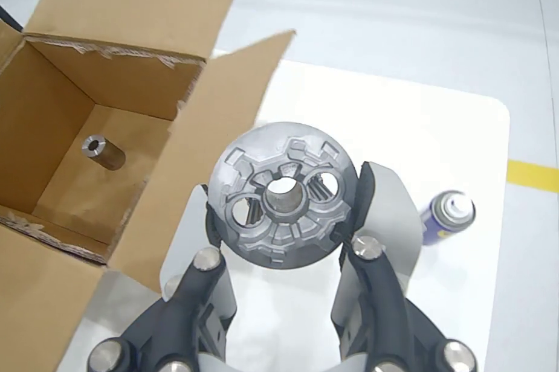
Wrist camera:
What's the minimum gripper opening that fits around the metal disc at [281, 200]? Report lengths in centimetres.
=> It's about 5.3 cm across.
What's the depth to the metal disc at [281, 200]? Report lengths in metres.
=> That's 0.106 m.
